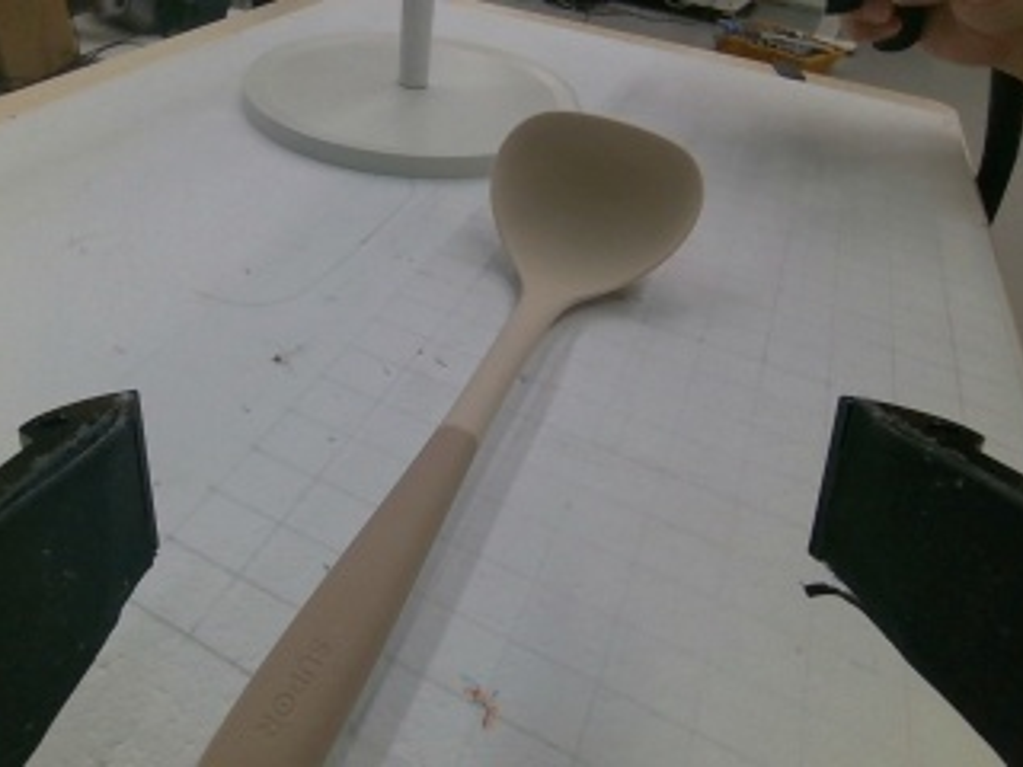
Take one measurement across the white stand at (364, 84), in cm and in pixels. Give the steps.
Actual span ≈ 20.9 cm
Opposite edges: (244, 78), (573, 97)
Apparent span = √((573 − 244)² + (97 − 78)²) = 330 px
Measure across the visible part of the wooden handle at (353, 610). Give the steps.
Actual span ≈ 2.1 cm
Opposite edges: (319, 588), (389, 634)
Apparent span = √((389 − 319)² + (634 − 588)²) = 84 px
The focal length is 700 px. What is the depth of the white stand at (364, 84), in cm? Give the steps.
Distance from the camera = focal length × actual span ÷ apparent span = 700 × 20.9 ÷ 330 = 44.3 cm
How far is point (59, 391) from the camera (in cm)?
23.3
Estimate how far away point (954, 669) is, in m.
0.07
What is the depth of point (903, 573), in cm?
8.0
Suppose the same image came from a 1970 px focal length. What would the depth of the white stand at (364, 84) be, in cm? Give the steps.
Distance from the camera = focal length × actual span ÷ apparent span = 1970 × 20.9 ÷ 330 = 124.8 cm
